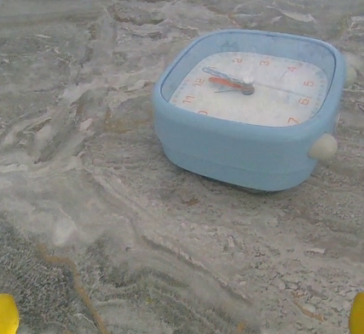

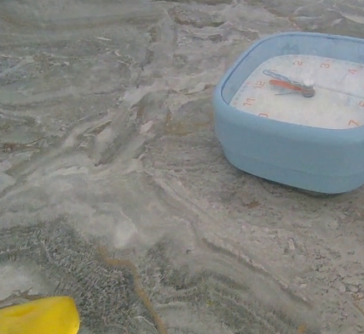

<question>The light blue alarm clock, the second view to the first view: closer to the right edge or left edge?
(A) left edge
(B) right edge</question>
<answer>A</answer>
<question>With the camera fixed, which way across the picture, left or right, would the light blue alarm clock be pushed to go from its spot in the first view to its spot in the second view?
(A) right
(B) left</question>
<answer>A</answer>
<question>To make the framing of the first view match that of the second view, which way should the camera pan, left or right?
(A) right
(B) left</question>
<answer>B</answer>
